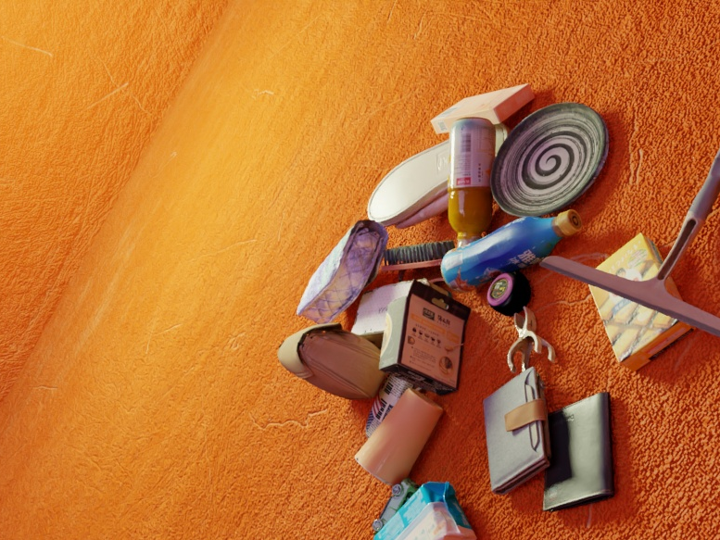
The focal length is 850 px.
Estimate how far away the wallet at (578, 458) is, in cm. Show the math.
Edge pixels: (574, 402), (578, 505)
Real span ≈ 11.6 cm
Apparent span = √((578 − 574)² + (505 − 402)²) = 103 px
Depth = focal length × real span ÷ apparent span = 850 × 11.6 ÷ 103 = 95.7 cm
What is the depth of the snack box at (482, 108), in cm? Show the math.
Edge pixels: (431, 122), (533, 98)
Real span ≈ 16.2 cm
Apparent span = √((533 − 431)² + (122 − 98)²) = 105 px
Depth = focal length × real span ÷ apparent span = 850 × 16.2 ÷ 105 = 131.1 cm
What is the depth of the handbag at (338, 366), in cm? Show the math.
Edge pixels: (284, 340), (379, 389)
Real span ≈ 16.1 cm
Apparent span = √((379 − 284)² + (389 − 340)²) = 107 px
Depth = focal length × real span ÷ apparent span = 850 × 16.1 ÷ 107 = 127.9 cm
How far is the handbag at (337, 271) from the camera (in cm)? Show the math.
Edge pixels: (384, 227), (307, 318)
Real span ≈ 19.6 cm
Apparent span = √((384 − 307)² + (318 − 227)²) = 119 px
Depth = focal length × real span ÷ apparent span = 850 × 19.6 ÷ 119 = 140.0 cm
